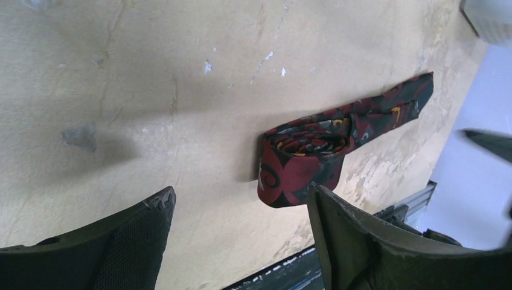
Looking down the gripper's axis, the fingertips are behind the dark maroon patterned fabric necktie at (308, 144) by 8.1 centimetres.
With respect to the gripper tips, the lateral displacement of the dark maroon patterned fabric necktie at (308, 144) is 5.2 centimetres to the right.
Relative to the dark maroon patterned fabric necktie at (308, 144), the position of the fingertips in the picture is lower.
